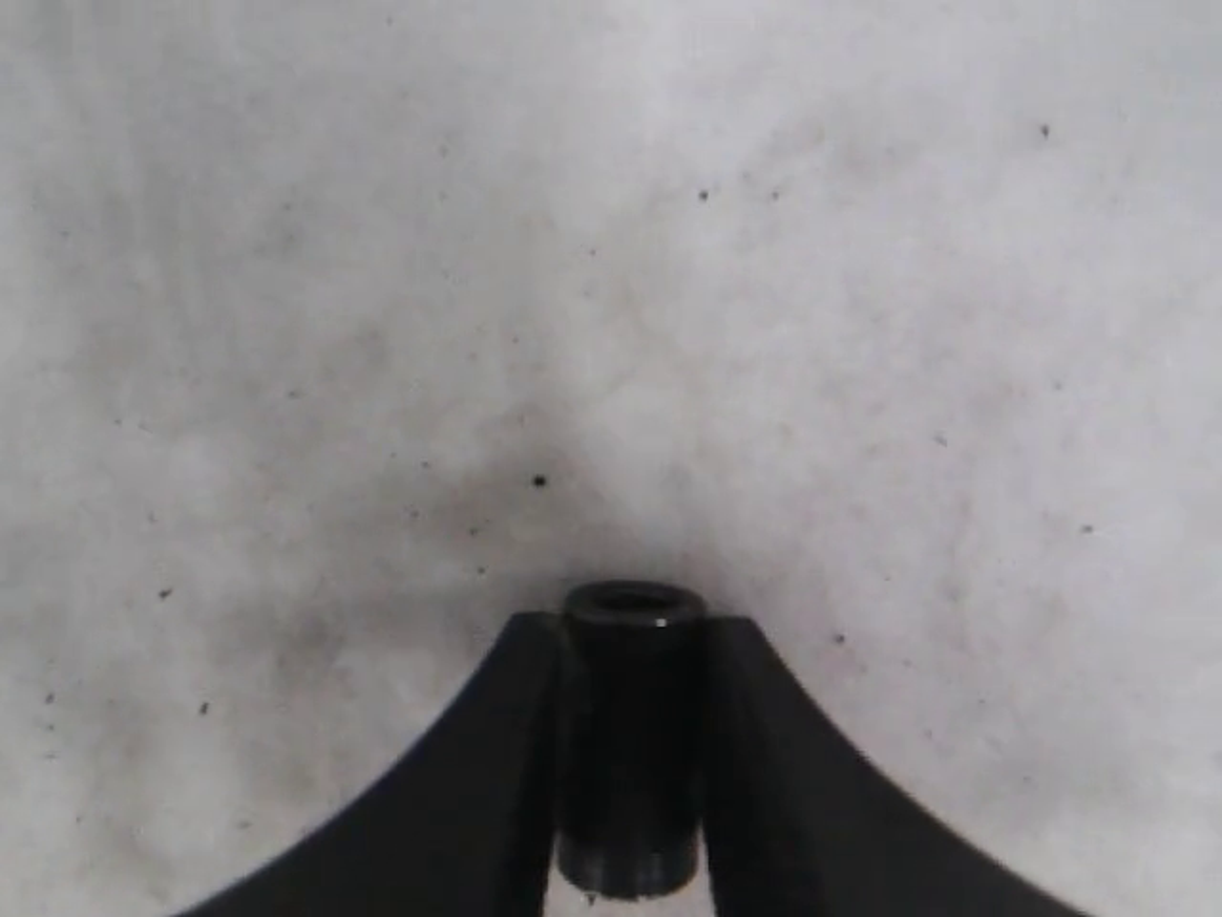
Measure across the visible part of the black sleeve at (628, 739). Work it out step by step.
Actual size ~ 1.5 cm
Opposite edges: (568, 738), (698, 741)
Size in the image = sqrt((698 - 568)**2 + (741 - 738)**2) = 130 px
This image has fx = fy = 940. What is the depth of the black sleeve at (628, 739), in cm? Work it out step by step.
Distance from the camera = focal length * actual size / size in the image = 940 * 1.5 / 130 = 10.8 cm
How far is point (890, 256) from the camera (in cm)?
12.7
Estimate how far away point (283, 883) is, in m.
0.062
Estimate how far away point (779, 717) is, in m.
0.089
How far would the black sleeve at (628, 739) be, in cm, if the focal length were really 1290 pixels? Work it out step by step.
Distance from the camera = focal length * actual size / size in the image = 1290 * 1.5 / 130 = 14.9 cm
